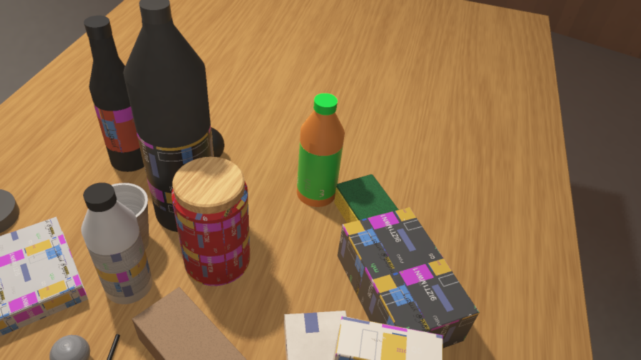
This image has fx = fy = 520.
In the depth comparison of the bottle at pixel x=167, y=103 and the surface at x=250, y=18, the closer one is the bottle at pixel x=167, y=103.
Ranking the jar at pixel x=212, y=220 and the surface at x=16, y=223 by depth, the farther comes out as the surface at x=16, y=223.
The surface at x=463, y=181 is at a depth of 82.3 centimeters.
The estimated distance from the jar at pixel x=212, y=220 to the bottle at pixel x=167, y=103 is 13.4 centimeters.
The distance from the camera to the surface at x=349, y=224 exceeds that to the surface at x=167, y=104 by 9.7 centimeters.
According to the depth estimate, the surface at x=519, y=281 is 69.6 centimeters from the camera.
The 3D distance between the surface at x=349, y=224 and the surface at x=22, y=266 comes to 39.5 centimeters.
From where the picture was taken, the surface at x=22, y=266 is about 61.7 centimeters away.
